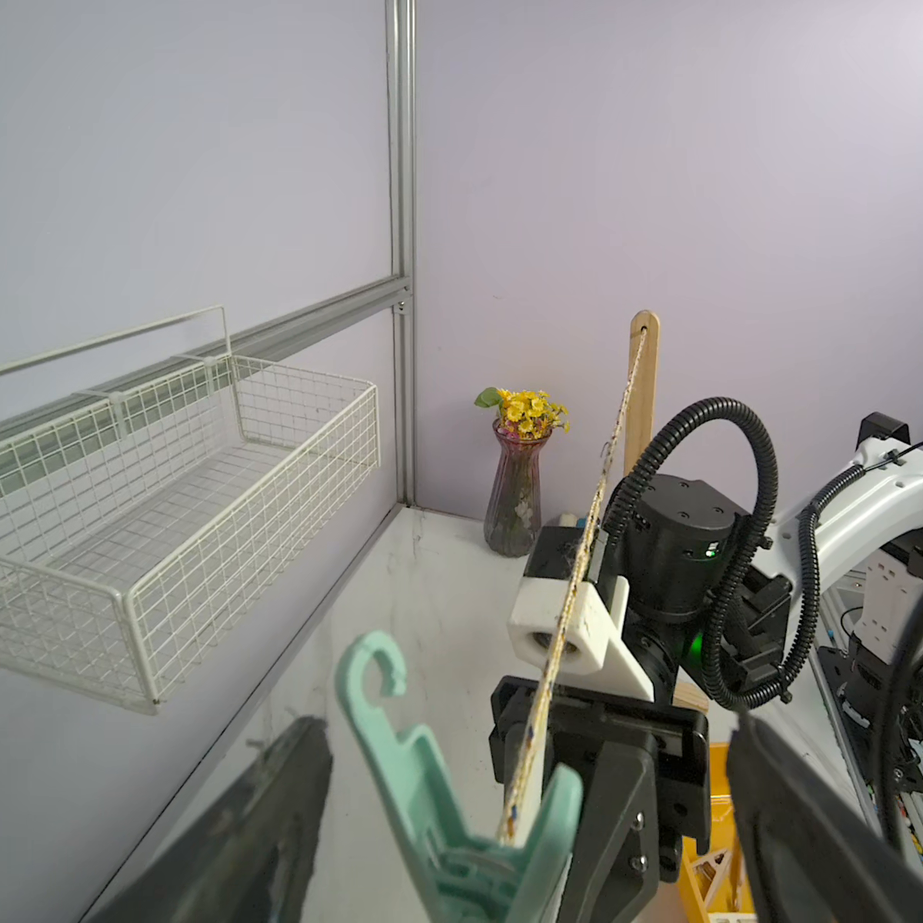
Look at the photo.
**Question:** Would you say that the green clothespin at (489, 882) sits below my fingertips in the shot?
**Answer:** Yes.

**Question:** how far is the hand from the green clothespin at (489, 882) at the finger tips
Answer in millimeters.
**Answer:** My estimate: 26 mm.

